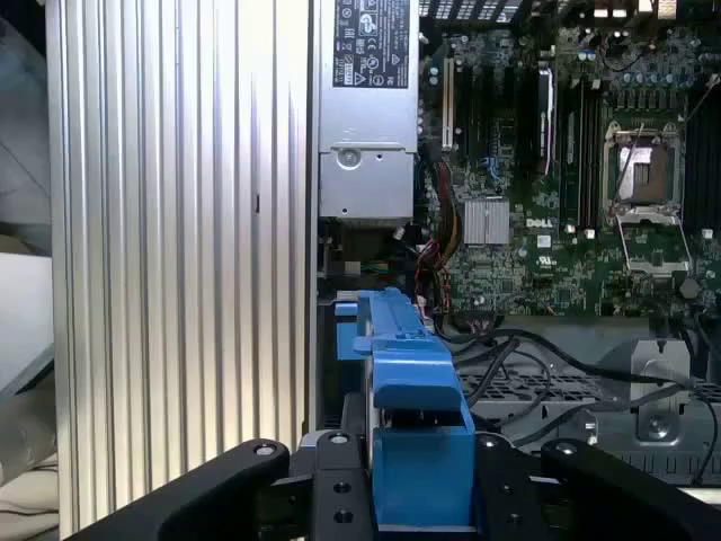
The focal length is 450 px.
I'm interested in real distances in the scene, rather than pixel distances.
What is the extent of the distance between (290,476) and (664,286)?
0.468 metres

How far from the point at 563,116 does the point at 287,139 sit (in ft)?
0.901

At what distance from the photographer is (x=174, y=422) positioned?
466mm

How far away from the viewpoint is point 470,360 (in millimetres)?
454

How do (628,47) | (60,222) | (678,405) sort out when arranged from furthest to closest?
(60,222)
(628,47)
(678,405)

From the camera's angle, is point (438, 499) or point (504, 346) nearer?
point (438, 499)

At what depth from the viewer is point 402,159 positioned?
0.298 meters

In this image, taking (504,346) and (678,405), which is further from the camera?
(504,346)

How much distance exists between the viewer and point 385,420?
106mm

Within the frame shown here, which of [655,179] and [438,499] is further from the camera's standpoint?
[655,179]

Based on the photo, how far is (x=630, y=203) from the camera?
439mm

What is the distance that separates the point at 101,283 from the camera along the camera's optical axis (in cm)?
46.3

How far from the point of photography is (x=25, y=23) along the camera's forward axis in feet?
1.605

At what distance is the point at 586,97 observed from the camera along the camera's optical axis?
16.86 inches

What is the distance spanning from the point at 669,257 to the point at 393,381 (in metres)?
0.457

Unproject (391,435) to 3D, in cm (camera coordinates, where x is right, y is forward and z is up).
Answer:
(0.7, 10.2, -3.6)

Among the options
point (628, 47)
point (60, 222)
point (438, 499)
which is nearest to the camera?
point (438, 499)

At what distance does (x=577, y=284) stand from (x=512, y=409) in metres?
0.158

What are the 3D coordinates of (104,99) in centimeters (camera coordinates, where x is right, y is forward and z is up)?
(-26.7, 46.2, 18.5)

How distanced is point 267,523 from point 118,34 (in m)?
0.519

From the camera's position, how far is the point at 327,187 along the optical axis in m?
0.299

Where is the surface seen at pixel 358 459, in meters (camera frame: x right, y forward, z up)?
(0.000, 0.109, -0.045)

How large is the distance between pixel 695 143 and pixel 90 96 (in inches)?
24.19
